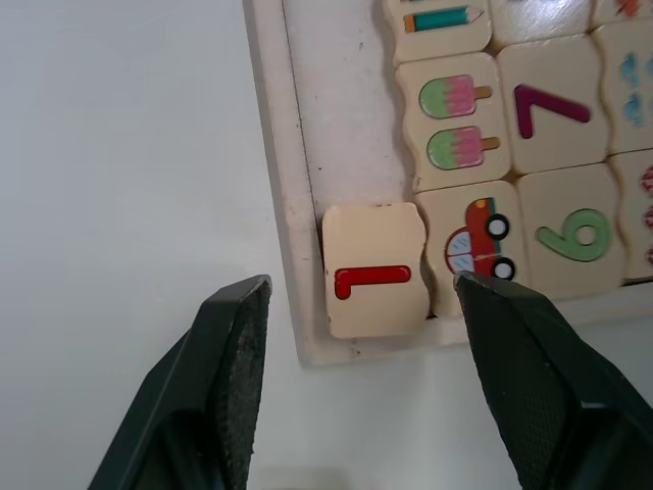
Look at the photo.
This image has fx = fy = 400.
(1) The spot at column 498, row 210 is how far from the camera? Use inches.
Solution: about 4 inches
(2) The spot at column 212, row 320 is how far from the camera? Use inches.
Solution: about 3 inches
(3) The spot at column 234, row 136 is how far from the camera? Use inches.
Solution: about 4 inches
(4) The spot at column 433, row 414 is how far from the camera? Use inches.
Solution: about 5 inches
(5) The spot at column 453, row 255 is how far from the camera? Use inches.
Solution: about 4 inches
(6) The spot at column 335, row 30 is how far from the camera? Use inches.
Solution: about 4 inches
